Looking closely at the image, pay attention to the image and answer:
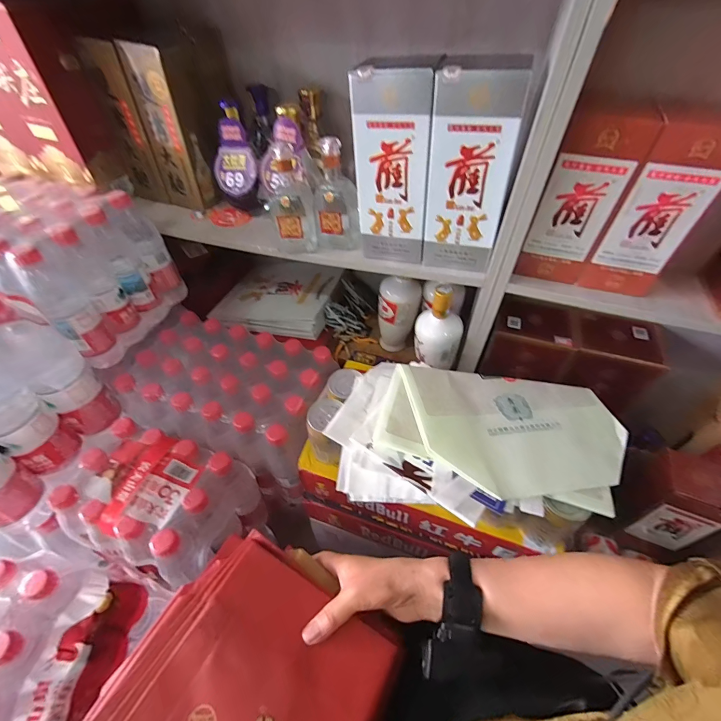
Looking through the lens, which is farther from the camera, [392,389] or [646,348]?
[646,348]

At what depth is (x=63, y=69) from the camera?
55.1 centimetres

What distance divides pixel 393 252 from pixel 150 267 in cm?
45.4

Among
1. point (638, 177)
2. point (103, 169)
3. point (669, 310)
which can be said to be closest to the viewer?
point (638, 177)

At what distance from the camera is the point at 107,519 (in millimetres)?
485

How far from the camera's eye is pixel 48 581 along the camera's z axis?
1.416 ft

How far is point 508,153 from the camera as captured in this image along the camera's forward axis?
426 mm

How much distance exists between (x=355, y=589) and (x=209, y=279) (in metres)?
0.815

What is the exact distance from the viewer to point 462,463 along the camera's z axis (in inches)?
17.21

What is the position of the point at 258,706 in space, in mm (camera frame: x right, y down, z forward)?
(-87, 294, 304)

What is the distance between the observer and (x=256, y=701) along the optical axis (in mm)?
305

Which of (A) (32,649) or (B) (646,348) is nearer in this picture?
(A) (32,649)

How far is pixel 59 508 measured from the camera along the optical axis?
49.5 centimetres

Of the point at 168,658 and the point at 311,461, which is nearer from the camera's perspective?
the point at 168,658

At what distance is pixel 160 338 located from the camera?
713 millimetres

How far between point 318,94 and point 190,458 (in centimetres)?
64.2

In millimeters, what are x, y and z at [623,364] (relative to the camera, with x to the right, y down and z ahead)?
(432, 7, 588)

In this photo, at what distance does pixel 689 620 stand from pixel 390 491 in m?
0.279

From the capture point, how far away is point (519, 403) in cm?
51.7

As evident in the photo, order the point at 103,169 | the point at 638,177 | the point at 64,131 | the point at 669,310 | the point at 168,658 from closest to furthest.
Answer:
the point at 168,658 → the point at 638,177 → the point at 669,310 → the point at 64,131 → the point at 103,169

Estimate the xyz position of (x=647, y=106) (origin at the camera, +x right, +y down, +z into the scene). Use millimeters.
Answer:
(343, -303, 427)

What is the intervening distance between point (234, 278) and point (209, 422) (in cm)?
49.5

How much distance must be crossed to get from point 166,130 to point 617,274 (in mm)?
747
